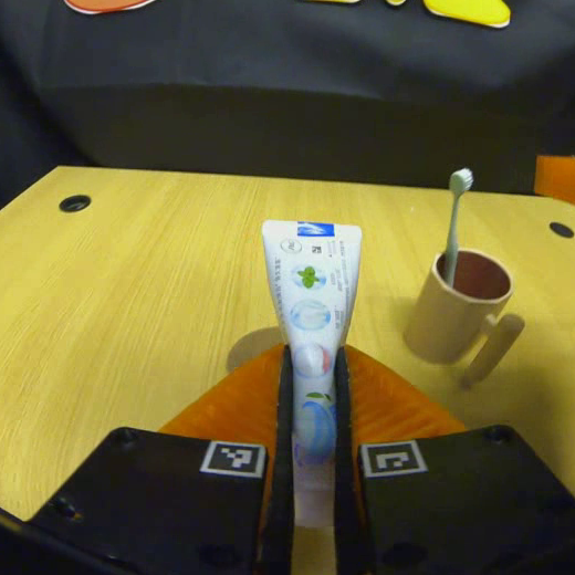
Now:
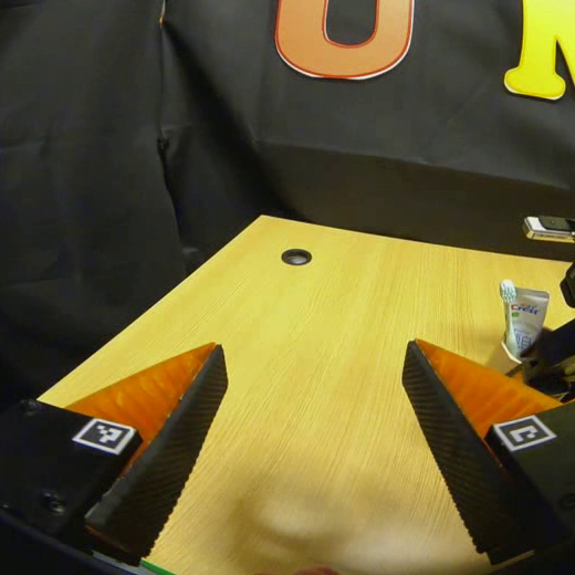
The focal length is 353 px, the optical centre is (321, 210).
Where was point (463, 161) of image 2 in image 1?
[247, 79]
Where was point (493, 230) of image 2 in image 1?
[302, 154]
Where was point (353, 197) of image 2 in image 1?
[135, 134]
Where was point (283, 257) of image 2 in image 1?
[62, 205]
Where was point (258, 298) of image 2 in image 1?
[25, 250]
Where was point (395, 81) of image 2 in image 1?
[174, 5]
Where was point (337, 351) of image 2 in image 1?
[84, 299]
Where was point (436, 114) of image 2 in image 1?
[212, 31]
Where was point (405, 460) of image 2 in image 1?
hidden
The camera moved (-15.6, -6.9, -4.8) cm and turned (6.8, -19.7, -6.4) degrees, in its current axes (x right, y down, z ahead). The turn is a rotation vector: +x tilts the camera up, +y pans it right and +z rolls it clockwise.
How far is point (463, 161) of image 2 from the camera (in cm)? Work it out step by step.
Same point in image 1: (247, 79)
Lens distortion: too large to triangulate
Depth: about 55.8 cm
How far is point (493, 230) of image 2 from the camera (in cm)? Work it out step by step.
Same point in image 1: (302, 154)
Lens distortion: too large to triangulate
Depth: about 58.7 cm
